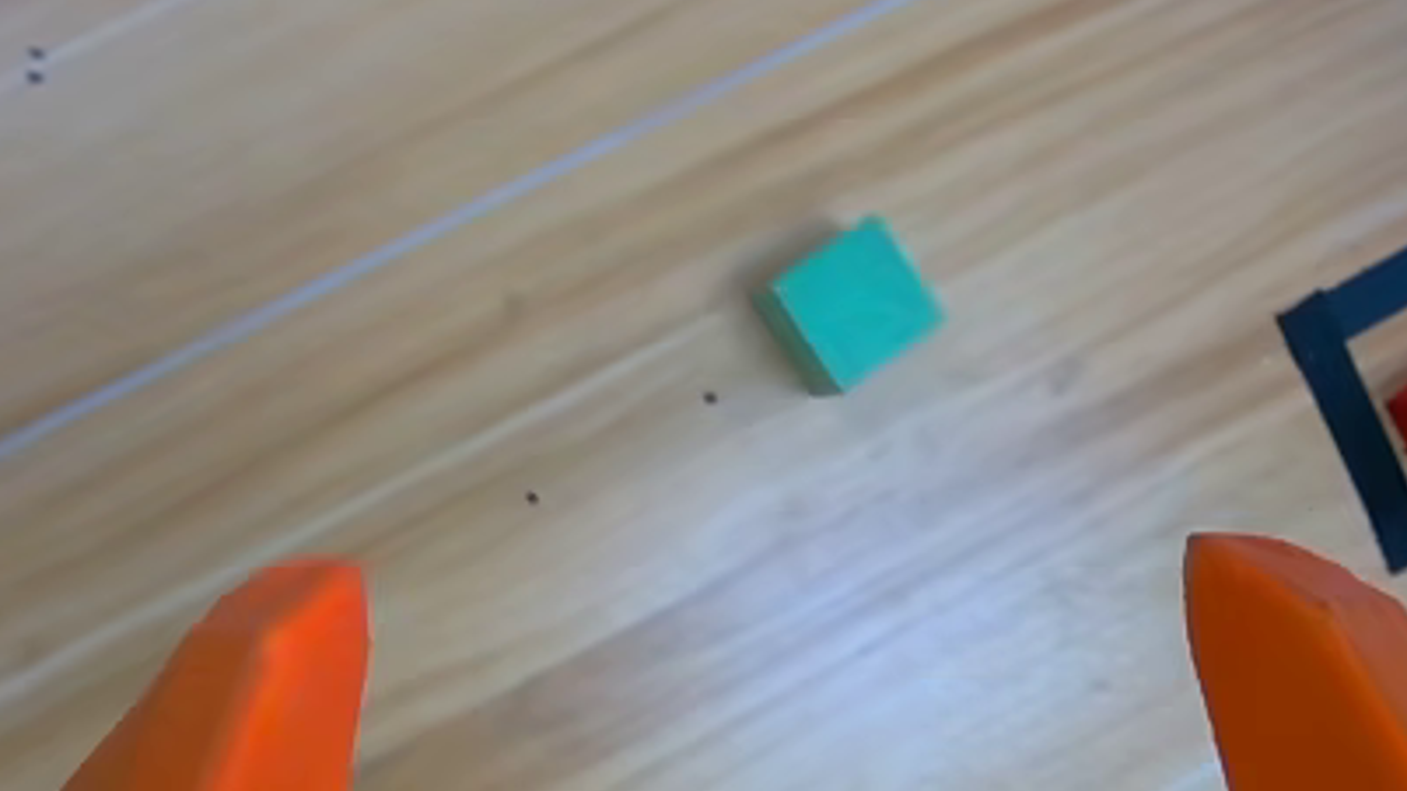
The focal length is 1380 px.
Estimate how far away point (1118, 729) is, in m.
0.479
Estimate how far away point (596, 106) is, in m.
0.446
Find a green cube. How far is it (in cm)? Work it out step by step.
Position in the image: (848, 309)
Edges: (788, 349), (913, 265)
Span in pixels = sqrt((913 - 788)^2 + (349 - 265)^2) = 151 px
Actual span ≈ 4.5 cm
Distance = focal length * actual span / span in pixels = 1380 * 4.5 / 151 = 41.1 cm
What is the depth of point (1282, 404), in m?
0.479
